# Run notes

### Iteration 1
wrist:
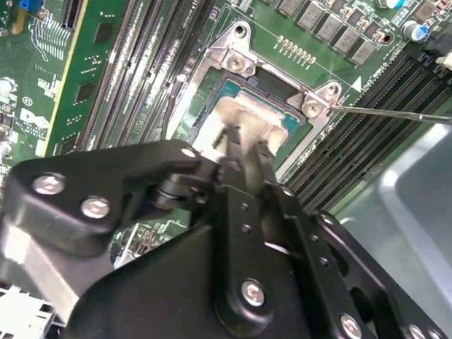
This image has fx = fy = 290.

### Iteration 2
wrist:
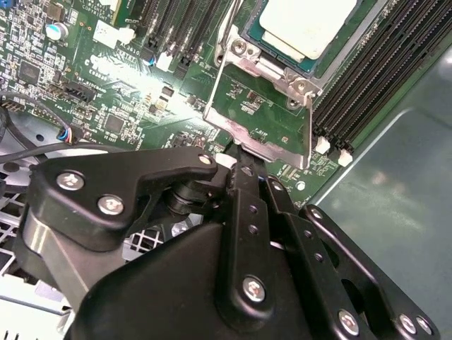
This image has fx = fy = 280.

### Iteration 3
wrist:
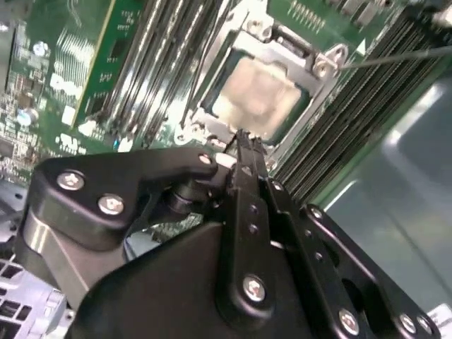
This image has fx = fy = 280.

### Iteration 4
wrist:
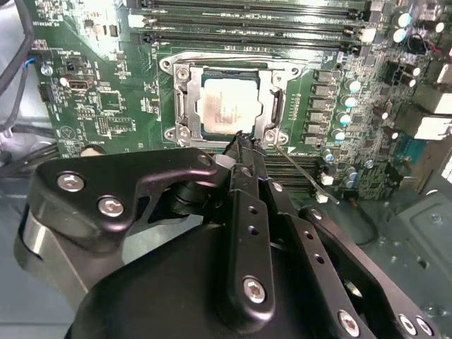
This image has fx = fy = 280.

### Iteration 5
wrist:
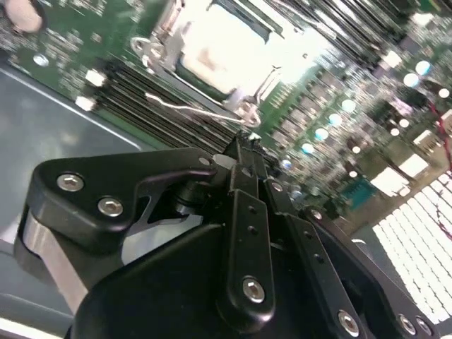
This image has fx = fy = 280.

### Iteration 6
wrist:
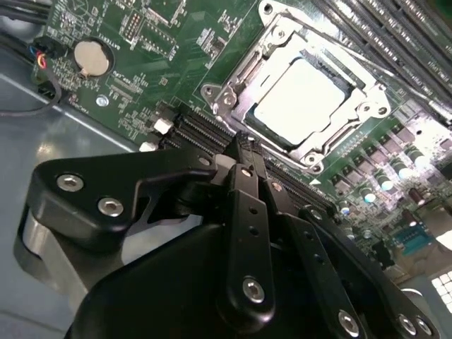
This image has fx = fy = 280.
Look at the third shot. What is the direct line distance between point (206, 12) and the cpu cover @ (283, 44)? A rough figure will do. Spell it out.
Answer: forty-five millimetres
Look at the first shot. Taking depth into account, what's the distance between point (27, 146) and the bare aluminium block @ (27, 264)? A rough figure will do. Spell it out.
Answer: one hundred thirty-eight millimetres
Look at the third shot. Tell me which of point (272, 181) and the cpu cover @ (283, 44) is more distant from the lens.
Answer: the cpu cover @ (283, 44)
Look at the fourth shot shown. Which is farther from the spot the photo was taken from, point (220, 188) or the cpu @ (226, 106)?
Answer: the cpu @ (226, 106)
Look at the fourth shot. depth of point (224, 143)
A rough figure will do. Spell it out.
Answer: two hundred thirty-four millimetres
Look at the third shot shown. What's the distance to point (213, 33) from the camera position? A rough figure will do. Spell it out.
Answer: one hundred fifty-three millimetres
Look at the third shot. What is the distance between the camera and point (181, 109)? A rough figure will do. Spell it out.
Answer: one hundred seventy-six millimetres
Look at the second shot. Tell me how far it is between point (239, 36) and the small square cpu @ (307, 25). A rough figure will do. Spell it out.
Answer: thirty-nine millimetres
